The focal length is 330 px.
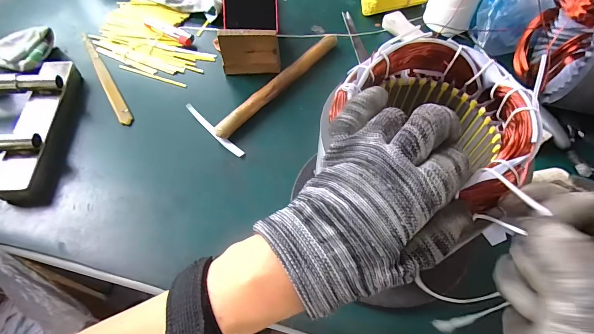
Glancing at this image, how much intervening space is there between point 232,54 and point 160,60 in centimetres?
12.3

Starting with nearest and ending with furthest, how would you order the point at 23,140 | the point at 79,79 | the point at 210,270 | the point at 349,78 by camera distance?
the point at 210,270
the point at 349,78
the point at 23,140
the point at 79,79

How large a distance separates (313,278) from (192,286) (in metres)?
0.066

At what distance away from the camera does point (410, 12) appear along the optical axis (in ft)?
1.876

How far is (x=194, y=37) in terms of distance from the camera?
0.522m

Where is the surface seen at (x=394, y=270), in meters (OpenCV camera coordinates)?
(0.051, 0.054, 0.171)

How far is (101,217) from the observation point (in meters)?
0.362

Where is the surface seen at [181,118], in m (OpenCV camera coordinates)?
(-0.153, -0.064, 0.437)

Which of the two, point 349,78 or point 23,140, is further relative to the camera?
point 23,140

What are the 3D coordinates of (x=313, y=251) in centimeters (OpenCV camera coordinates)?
(0.8, 4.3, 16.8)

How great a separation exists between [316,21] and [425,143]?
1.512 ft

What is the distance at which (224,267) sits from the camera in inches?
7.36

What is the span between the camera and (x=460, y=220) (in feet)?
0.618

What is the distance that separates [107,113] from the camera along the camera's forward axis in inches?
17.64

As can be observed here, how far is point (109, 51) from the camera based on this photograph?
0.506 m

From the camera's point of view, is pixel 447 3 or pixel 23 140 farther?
pixel 447 3

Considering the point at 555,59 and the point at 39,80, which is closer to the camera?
the point at 555,59

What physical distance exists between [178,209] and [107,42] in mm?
328

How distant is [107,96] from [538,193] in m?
0.497

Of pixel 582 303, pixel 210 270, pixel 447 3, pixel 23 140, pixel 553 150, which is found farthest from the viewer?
pixel 447 3

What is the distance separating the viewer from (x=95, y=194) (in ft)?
1.240

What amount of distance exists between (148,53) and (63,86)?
0.421ft

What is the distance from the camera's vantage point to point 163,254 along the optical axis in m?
0.349
